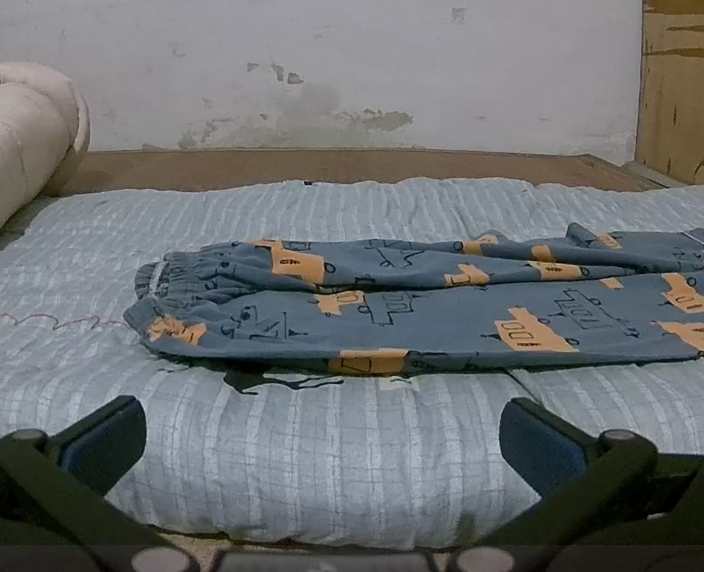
Estimate depth: point [150, 257]. Measured from the camera, point [150, 257] is 530 millimetres away.
the camera and point [432, 84] more than 3000 millimetres apart? no
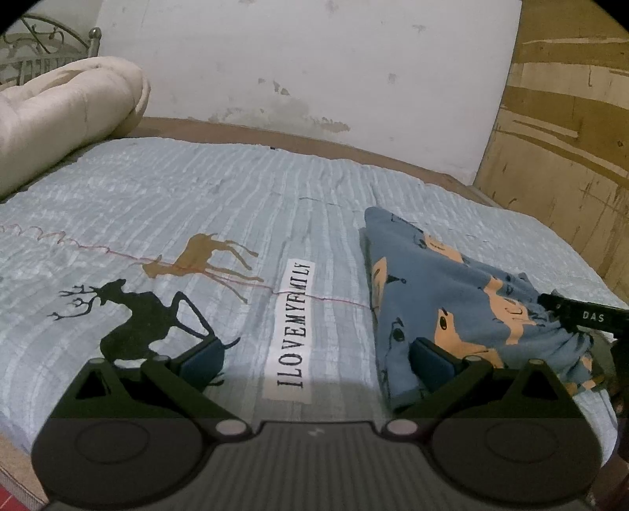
Estimate depth: point [125, 283]. Measured from the camera, point [125, 283] is 154 millimetres away.
the camera and point [430, 338] more than 100 millimetres apart? yes
